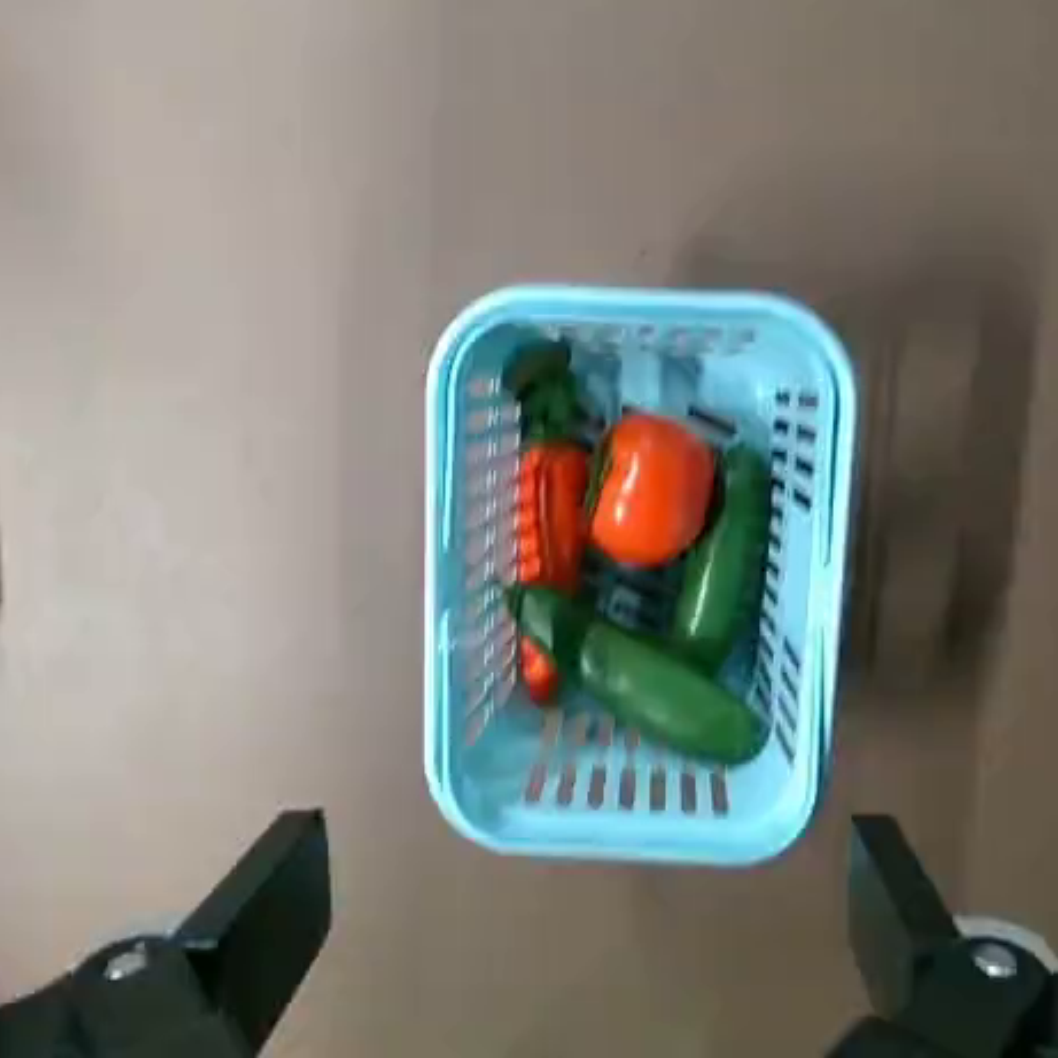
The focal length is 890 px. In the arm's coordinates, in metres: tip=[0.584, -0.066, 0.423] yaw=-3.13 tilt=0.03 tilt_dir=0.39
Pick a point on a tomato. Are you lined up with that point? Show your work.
Tomato: at (652, 496)
Where the gripper would land: (646, 531)
Offset right in the image ≈ 0.003 m
Offset up in the image ≈ 0.019 m
Image right, in the arm's axes = (cos(yaw), sin(yaw)) = (cos(-3.13), sin(-3.13)) = (-1.000, -0.012)
Image up, in the arm's axes = (-sin(yaw), cos(yaw)) = (0.012, -1.000)
Move = offset right × image right + offset up × image up = 0.003 × (-1.000, -0.012) + 0.019 × (0.012, -1.000) = (-0.003, -0.019) m
New position = tip + move = (0.584, -0.066) + (-0.003, -0.019) = (0.581, -0.085) m
Distance to move = √((-0.003)² + (-0.019)²) = 0.019 m
Lined up (within 0.02 m)? 0.019 < 0.02, so yes
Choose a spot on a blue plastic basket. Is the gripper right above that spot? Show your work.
Blue plastic basket: at (531, 781)
Where the gripper would land: (646, 531)
Offset right in the image ≈ -0.064 m
Offset up in the image ≈ -0.133 m
Image right, in the arm's axes = (cos(yaw), sin(yaw)) = (cos(-3.13), sin(-3.13)) = (-1.000, -0.012)
Image up, in the arm's axes = (-sin(yaw), cos(yaw)) = (0.012, -1.000)
Move = offset right × image right + offset up × image up = -0.064 × (-1.000, -0.012) + (-0.133) × (0.012, -1.000) = (0.062, 0.134) m
New position = tip + move = (0.584, -0.066) + (0.062, 0.134) = (0.646, 0.068) m
Distance to move = √(0.062² + 0.134²) = 0.148 m
Lined up (within 0.02 m)? 0.148 ≥ 0.02, so no
